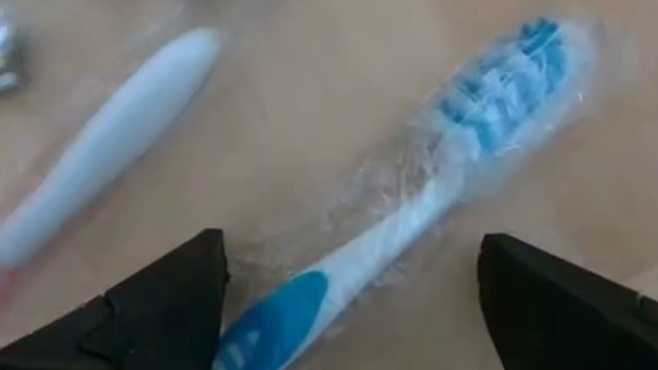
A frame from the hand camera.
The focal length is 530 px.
[request] What lateral offset do the fingertips have to make up to be aligned with the toothbrush at (143, 108)? Report lengths in cm.
[reply] left: 4.0
[request] depth of the toothbrush at (143, 108)
Report lengths in cm. Just the number.
[reply] 10.0
[request] Give the vertical distance between the gripper's pointing direction and the toothbrush at (143, 108) in the hand-mounted camera view. Report lengths in cm.
[reply] up: 3.0
